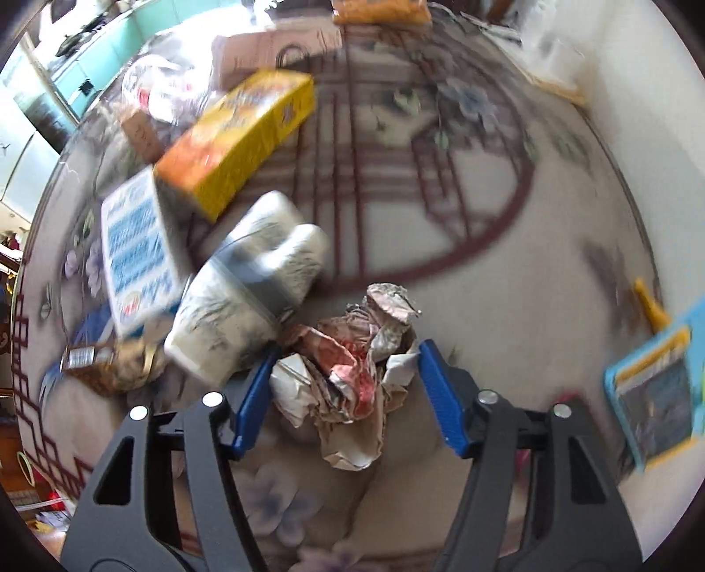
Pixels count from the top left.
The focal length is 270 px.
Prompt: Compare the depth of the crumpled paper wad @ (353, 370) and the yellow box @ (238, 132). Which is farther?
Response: yellow box

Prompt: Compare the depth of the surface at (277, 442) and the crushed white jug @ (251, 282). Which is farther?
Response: surface at (277, 442)

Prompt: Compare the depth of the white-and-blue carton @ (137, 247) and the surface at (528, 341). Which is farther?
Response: surface at (528, 341)

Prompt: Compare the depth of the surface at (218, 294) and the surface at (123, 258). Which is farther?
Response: surface at (123, 258)

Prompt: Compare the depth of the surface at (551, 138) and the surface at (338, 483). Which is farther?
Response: surface at (551, 138)

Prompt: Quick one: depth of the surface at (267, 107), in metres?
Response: 0.158

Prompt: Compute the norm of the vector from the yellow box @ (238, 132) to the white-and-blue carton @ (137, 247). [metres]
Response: 0.098

